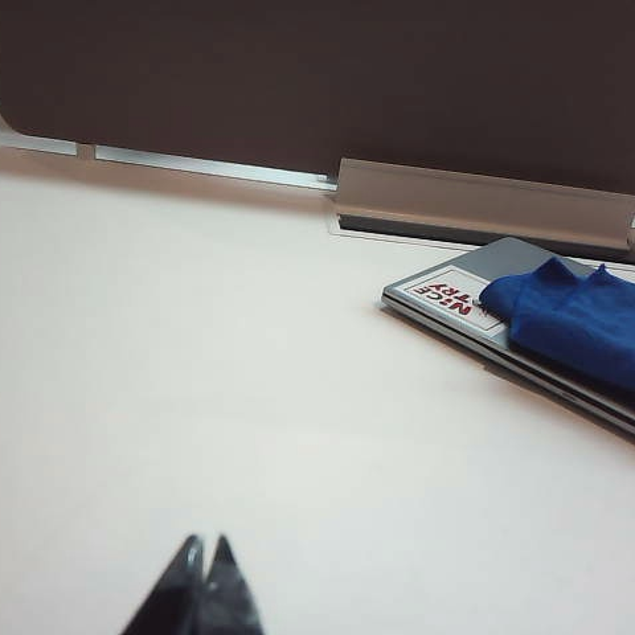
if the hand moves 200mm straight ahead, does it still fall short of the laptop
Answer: Yes.
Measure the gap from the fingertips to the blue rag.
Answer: roughly 378mm
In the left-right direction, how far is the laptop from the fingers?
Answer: 147mm to the right, more or less.
